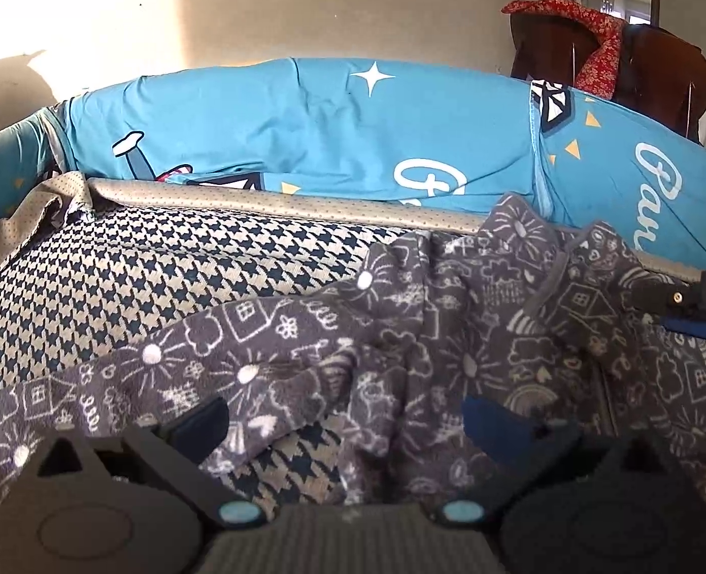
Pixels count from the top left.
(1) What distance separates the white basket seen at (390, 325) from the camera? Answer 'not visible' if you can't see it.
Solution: not visible
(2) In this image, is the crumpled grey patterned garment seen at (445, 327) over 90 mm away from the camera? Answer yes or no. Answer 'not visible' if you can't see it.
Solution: Yes
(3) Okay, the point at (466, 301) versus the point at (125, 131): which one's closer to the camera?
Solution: The point at (466, 301)
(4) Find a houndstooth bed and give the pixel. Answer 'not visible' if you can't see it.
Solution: (115, 287)
